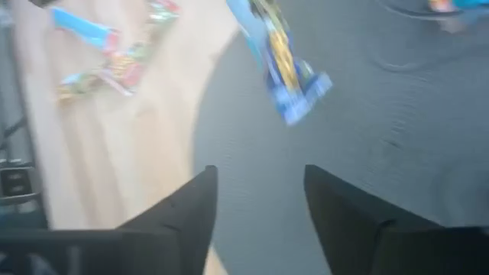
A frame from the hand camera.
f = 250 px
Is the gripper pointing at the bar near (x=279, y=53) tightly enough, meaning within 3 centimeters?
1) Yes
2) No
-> 2
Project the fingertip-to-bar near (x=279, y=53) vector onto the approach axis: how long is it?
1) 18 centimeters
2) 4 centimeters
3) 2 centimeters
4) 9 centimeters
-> 2
